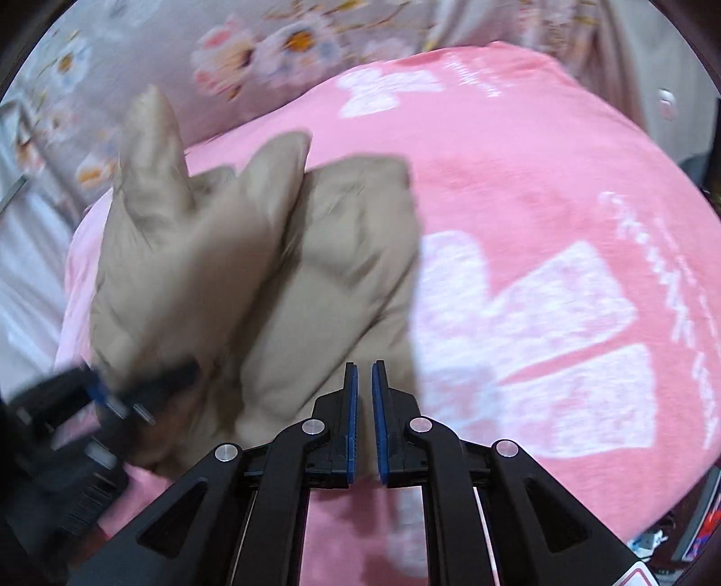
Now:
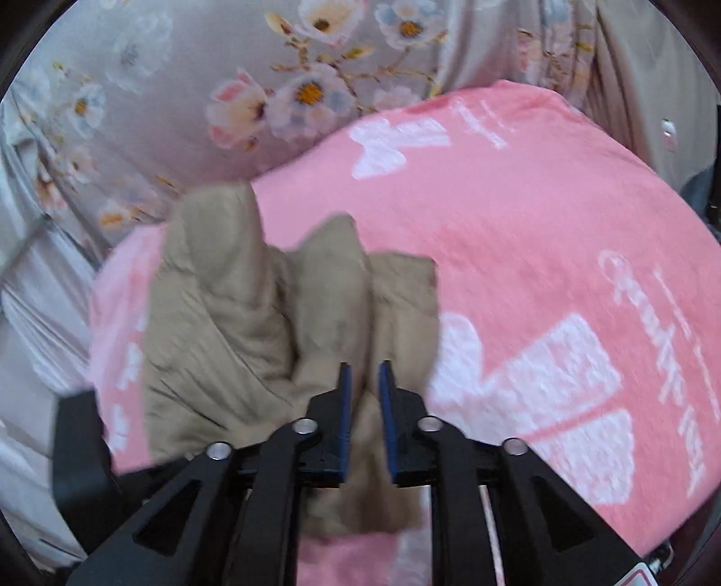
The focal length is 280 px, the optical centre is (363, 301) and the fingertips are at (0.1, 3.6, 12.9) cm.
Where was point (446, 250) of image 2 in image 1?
[441, 174]
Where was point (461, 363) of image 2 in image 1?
[464, 281]
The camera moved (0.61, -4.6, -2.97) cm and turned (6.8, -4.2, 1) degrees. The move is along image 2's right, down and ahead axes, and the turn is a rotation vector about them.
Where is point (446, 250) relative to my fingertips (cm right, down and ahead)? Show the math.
In image 1: (441, 174)
Lens distortion: too large to triangulate
Depth ≈ 30.5 cm
Right of the camera ≈ 9.5 cm
Down from the camera ≈ -5.8 cm
Offset = (right, down, depth) − fingertips = (9.5, -5.8, 30.5) − (0.1, 3.6, 12.9) = (9.4, -9.4, 17.6) cm
Is that point where the fingertips would close? no
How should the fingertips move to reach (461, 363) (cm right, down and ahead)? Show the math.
In image 1: (464, 281)
Lens distortion: too large to triangulate
Depth ≈ 22.2 cm
Right of the camera ≈ 8.3 cm
Down from the camera ≈ 5.2 cm
Offset = (right, down, depth) − fingertips = (8.3, 5.2, 22.2) − (0.1, 3.6, 12.9) = (8.2, 1.6, 9.3) cm
Is that point where the fingertips would close? no
